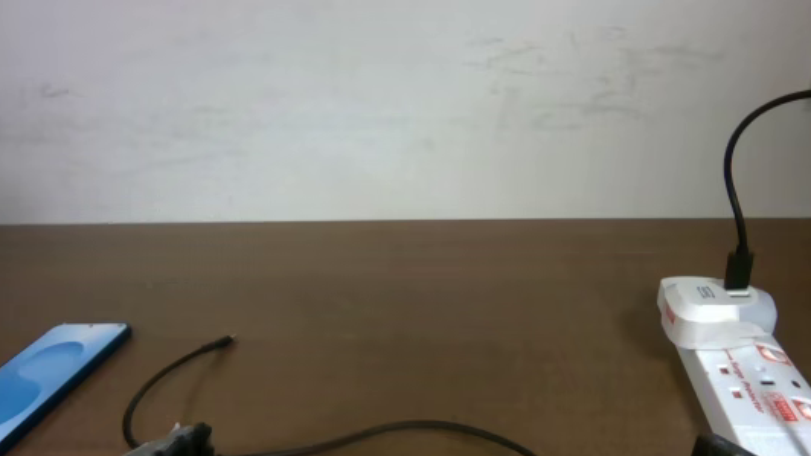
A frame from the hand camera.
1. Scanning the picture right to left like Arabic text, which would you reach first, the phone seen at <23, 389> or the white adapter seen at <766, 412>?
the white adapter
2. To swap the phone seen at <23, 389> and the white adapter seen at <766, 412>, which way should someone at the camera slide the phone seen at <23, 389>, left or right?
right
